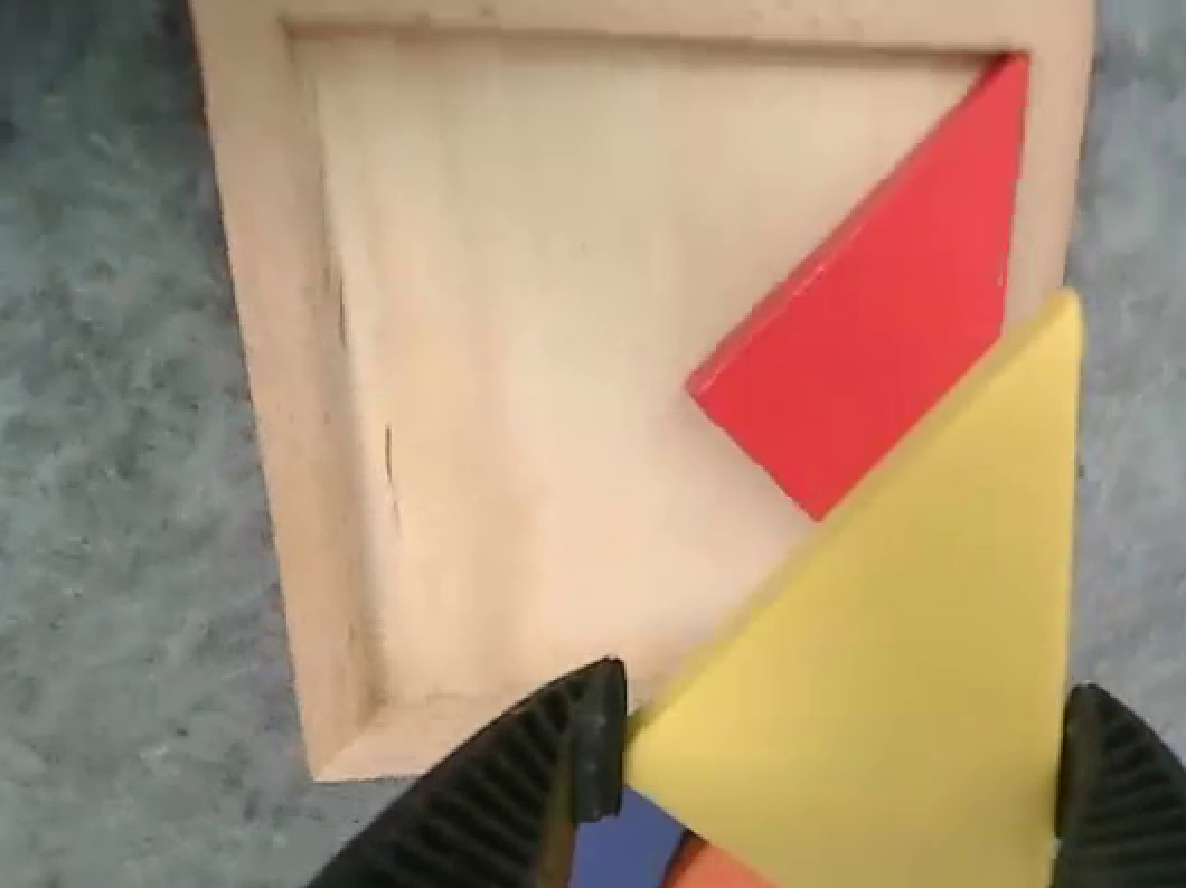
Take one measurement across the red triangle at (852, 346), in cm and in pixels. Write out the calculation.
Actual size ~ 6.1 cm
Endpoints: (750, 452), (1017, 178)
Size in the image = sqrt((1017 - 750)**2 + (452 - 178)**2) = 383 px
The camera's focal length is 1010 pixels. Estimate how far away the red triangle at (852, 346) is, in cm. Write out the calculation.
Distance from the camera = focal length * actual size / size in the image = 1010 * 6.1 / 383 = 16.1 cm
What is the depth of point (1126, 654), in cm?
21.0
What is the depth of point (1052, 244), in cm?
16.5
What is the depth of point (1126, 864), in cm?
9.2
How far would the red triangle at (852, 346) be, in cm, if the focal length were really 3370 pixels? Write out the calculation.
Distance from the camera = focal length * actual size / size in the image = 3370 * 6.1 / 383 = 53.7 cm
